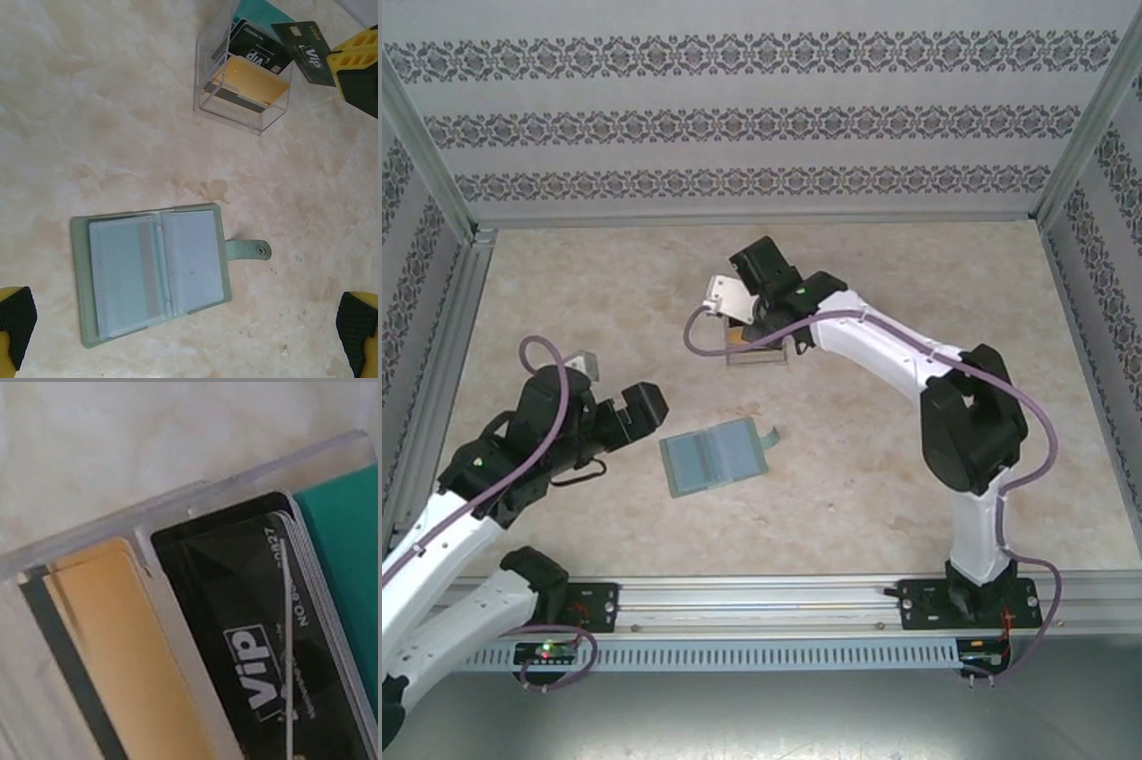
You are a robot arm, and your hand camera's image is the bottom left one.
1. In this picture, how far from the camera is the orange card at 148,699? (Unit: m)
0.172 meters.
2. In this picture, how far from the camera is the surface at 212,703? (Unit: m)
0.165 meters.
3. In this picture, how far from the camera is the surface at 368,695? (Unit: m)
0.185 meters.
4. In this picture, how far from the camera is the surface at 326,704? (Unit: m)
0.169 meters.
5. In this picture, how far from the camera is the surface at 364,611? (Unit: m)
0.176 meters.
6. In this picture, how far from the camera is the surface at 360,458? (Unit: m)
0.252 meters.
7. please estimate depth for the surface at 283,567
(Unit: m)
0.164 meters.
